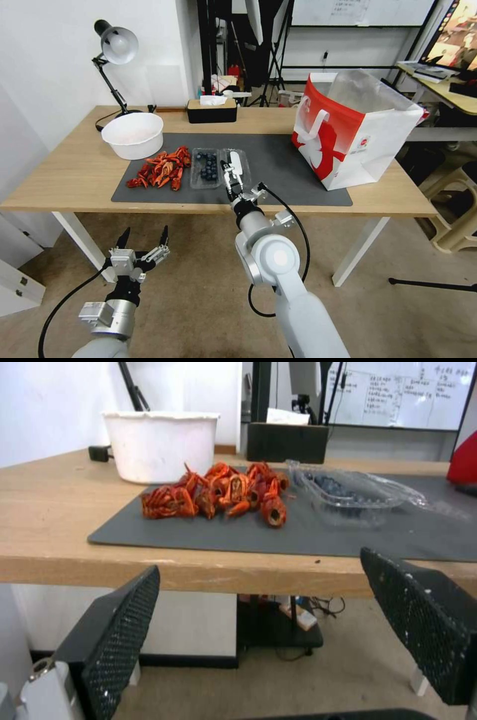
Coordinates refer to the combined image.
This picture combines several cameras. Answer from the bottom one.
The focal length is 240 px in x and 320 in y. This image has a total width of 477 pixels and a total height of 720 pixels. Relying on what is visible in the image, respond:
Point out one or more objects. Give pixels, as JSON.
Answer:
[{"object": "container", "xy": [348, 494]}]

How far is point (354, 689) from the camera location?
1.12 meters

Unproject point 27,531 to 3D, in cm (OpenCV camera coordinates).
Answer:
(-23.3, -1.0, 26.5)

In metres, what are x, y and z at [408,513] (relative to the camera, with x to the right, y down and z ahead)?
(0.248, -0.033, 0.350)

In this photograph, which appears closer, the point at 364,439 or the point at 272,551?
the point at 272,551

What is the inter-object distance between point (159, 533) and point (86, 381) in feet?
2.52

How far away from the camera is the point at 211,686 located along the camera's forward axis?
3.612ft

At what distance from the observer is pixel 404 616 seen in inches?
3.53

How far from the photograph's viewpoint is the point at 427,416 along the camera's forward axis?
2576 mm

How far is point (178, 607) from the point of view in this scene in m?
1.08

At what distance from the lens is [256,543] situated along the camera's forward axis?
0.26 m

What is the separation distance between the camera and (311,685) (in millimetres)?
1125

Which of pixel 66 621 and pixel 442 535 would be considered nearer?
pixel 442 535

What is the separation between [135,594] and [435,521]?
0.39 metres

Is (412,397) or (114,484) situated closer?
(114,484)

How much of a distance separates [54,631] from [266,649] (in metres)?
1.04

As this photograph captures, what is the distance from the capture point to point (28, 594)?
1.08 metres

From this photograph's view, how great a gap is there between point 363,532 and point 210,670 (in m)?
1.03
